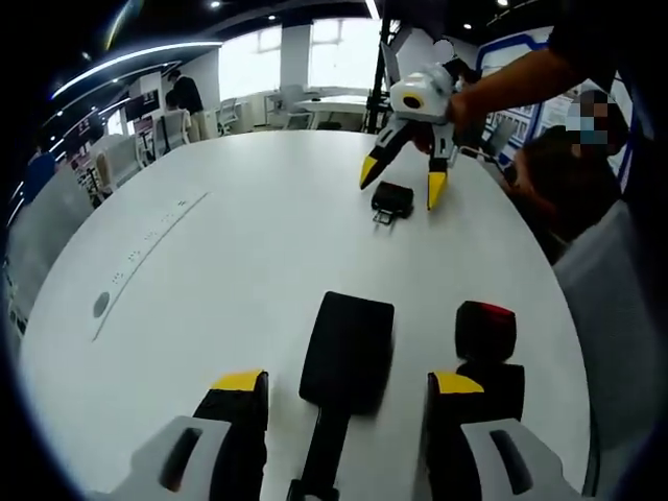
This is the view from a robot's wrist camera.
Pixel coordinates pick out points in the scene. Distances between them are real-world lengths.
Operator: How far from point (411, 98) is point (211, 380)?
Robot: About 0.350 m
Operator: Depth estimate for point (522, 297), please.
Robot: About 0.185 m
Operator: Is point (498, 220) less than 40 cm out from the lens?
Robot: Yes
